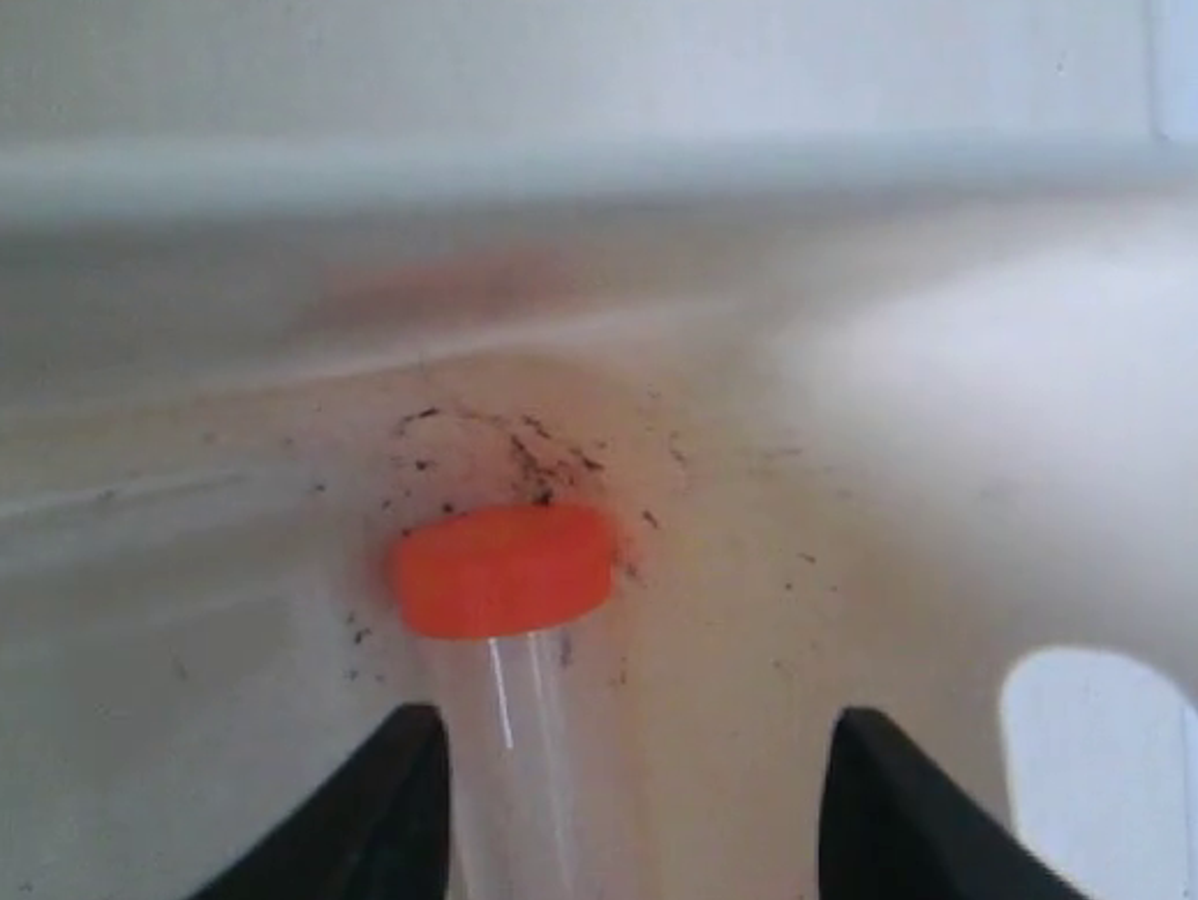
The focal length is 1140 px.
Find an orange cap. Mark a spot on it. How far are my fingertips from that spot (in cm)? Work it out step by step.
Where the fingertips would meet: at (647, 787), depth ~ 12.0 cm
Orange cap: at (500, 570), depth ~ 17.3 cm
Forward = object depth - fingertip depth = 17.3 - 12.0 = 5.3 cm
Right of the fingertips ~ -2.3 cm
Down from the fingertips ~ -1.9 cm
Distance = sqrt(forward**2 + right**2 + down**2) = sqrt(5.3**2 + (-2.3)**2 + (-1.9)**2) = 6.1 cm
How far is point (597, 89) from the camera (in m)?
0.208
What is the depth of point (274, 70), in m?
0.171
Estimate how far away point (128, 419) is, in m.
0.160
